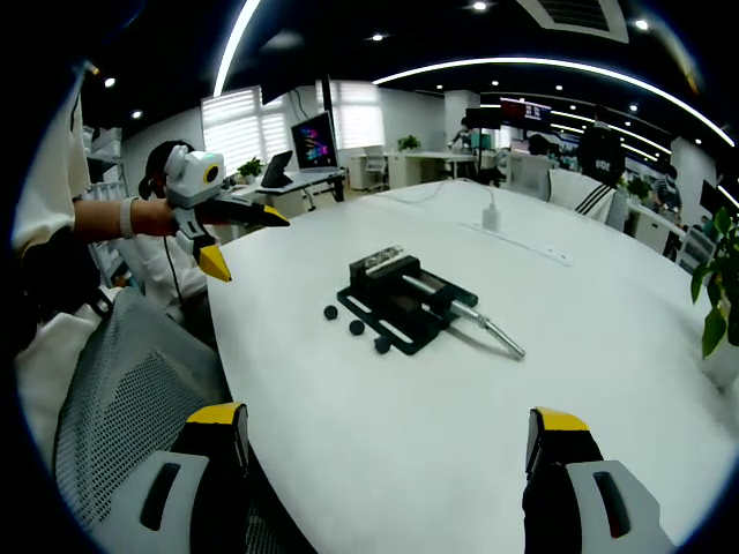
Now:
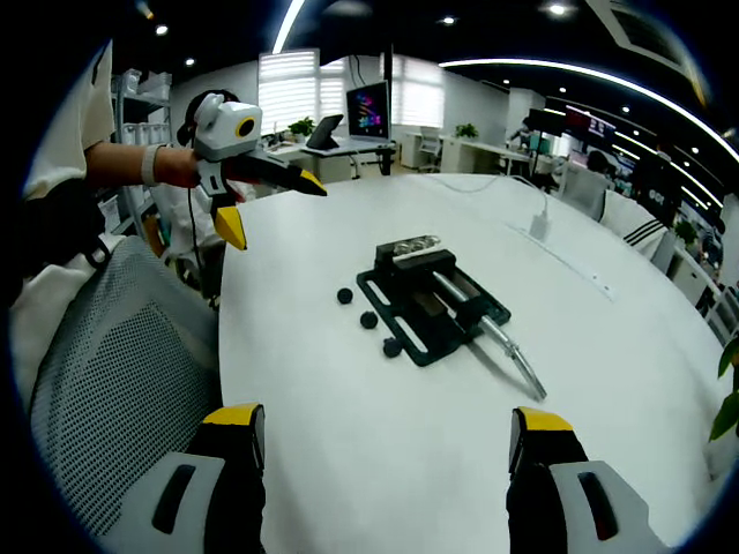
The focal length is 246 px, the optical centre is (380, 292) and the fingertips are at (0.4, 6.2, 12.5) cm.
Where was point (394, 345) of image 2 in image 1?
[383, 343]
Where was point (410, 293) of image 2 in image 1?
[387, 298]
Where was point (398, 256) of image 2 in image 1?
[370, 269]
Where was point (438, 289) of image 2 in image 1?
[409, 288]
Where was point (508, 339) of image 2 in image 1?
[478, 314]
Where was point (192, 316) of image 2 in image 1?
[196, 357]
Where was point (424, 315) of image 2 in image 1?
[402, 313]
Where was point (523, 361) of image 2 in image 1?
[496, 329]
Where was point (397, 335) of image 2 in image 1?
[384, 334]
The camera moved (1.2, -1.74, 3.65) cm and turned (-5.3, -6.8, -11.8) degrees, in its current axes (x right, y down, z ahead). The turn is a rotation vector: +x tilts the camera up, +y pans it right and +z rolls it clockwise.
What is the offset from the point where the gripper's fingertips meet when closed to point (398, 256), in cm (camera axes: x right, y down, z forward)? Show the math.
Same point in image 1: (370, 269)
Lens distortion: small
Without the rotation = (370, 269) rotated by (5.3, 6.8, 11.8) degrees = (406, 247)
Shift in y = 247 - 256 = -9 px, too small to triangulate
Depth ≈ 27.4 cm
Right of the camera = (x - centre x) * depth / focal length = (398 - 380) * 27.4 / 246 = 2.0 cm
Down from the camera = (y - centre y) * depth / focal length = (256 - 292) * 27.4 / 246 = -4.0 cm
Offset = (right, down, depth) - fingertips = (2.0, -4.0, 27.4) - (0.4, 6.2, 12.5) = (1.6, -10.2, 14.9) cm
If I closed now, would that point be between the fingertips? no
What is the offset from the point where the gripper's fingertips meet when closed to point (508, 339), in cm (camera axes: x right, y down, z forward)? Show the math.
Same point in image 1: (478, 314)
Lens distortion: too large to triangulate
Depth ≈ 19.3 cm
Right of the camera ≈ 11.3 cm
Down from the camera ≈ 4.2 cm
Offset = (right, down, depth) - fingertips = (11.3, 4.2, 19.3) - (0.4, 6.2, 12.5) = (10.9, -2.0, 6.8) cm
If I closed now, would that point be between the fingertips? no
